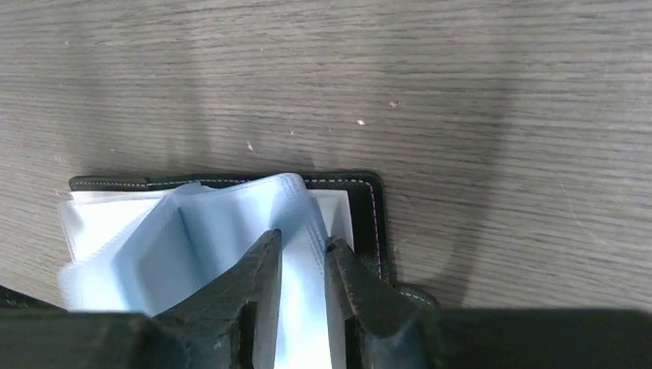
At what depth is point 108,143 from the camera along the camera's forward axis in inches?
7.40

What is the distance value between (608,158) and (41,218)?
0.270 m

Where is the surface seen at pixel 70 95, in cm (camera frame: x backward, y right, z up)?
(-18.8, -11.6, 4.1)

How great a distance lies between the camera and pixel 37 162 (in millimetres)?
219

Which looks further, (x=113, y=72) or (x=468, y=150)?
(x=113, y=72)

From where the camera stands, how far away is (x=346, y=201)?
14.1 cm

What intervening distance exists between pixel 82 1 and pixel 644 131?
7.64 inches

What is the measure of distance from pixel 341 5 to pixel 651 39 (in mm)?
76

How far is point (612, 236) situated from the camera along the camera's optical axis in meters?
0.113

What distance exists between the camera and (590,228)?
11.5 centimetres

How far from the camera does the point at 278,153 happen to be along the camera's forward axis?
0.492 ft

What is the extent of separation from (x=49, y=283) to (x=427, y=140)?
10.19 inches

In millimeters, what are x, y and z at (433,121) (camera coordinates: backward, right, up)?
(-123, 31, 18)

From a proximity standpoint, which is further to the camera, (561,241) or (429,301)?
(429,301)

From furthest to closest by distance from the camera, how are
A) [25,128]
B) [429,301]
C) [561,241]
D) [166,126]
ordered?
[25,128] > [166,126] > [429,301] > [561,241]

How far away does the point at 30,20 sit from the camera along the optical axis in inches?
7.17

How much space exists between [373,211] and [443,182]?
24mm

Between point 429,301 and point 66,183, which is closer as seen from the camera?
point 429,301

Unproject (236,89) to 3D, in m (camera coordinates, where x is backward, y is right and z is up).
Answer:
(-0.148, -0.031, 0.033)

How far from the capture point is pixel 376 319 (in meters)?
0.074

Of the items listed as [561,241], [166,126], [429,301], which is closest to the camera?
[561,241]

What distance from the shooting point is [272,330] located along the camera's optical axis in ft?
0.458
